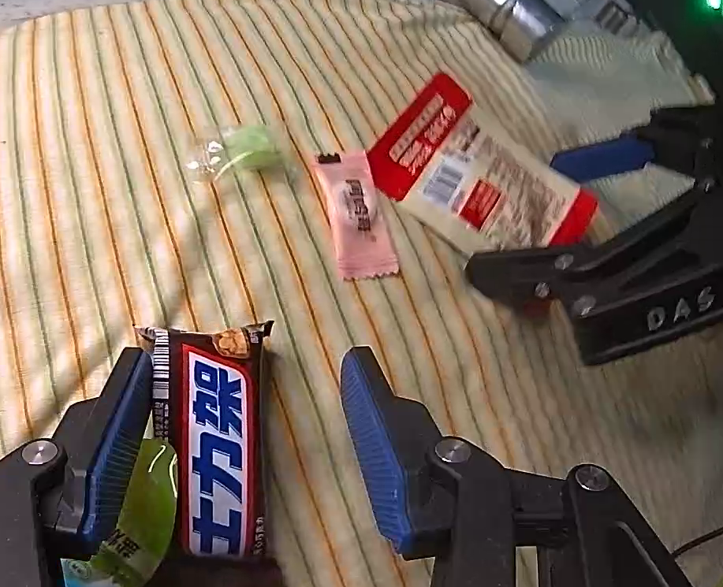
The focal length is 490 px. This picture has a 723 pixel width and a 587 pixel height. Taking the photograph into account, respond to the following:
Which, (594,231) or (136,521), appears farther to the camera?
(594,231)

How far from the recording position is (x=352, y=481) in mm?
146

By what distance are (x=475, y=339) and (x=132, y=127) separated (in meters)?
0.149

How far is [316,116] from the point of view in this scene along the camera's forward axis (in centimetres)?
18.7

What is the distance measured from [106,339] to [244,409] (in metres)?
0.048

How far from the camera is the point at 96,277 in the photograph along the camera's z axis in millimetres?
130

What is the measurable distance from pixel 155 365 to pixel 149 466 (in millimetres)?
25

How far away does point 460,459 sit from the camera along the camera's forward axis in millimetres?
79

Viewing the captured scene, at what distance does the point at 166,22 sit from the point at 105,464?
0.641 ft

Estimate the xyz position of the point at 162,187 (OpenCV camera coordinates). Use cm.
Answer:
(-6.6, -3.5, 14.9)

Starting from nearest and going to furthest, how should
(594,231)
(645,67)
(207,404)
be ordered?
(207,404) → (594,231) → (645,67)

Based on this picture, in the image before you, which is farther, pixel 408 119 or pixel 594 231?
pixel 594 231

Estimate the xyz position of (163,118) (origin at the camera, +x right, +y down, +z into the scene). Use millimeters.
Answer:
(-71, -64, 158)

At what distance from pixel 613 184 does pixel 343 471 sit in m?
0.239

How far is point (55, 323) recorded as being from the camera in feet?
0.394

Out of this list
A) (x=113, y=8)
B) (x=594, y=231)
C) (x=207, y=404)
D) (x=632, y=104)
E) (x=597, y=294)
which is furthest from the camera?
(x=632, y=104)

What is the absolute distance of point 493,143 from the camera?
0.226 metres

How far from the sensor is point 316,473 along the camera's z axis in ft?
0.465

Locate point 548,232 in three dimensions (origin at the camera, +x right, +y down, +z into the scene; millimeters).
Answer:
(88, -25, 214)

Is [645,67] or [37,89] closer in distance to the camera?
[37,89]

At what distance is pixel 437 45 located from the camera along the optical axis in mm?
247

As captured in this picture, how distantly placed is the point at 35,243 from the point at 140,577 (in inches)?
4.09

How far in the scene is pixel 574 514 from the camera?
68mm
